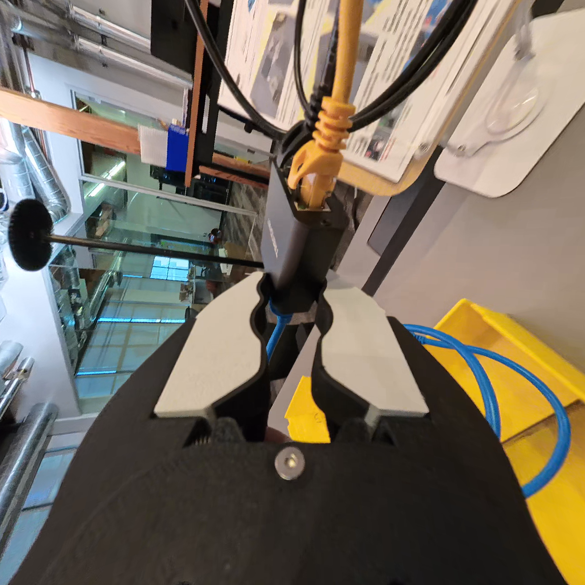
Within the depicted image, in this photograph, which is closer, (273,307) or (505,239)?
(273,307)

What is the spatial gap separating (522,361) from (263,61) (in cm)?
60.9

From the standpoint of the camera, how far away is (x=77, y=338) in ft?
14.808

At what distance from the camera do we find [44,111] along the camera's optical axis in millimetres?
1847

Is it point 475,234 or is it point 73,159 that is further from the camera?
point 73,159

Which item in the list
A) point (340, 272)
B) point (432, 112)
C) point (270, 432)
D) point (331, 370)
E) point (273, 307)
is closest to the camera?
point (331, 370)

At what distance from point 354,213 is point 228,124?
8.840 feet

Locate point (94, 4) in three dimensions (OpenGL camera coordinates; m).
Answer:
(-2.241, 3.254, -2.775)

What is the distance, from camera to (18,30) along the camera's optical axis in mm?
2008

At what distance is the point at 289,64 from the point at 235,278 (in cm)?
402.8

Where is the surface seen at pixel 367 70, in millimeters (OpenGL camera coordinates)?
(102, 300, -333)

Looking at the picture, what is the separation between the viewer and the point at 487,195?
1.342 feet

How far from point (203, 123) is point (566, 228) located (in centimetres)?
164.2

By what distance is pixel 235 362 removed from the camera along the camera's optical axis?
0.075 m

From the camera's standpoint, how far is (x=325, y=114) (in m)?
0.075

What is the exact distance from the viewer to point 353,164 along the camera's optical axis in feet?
1.263

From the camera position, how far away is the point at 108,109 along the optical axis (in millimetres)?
3063
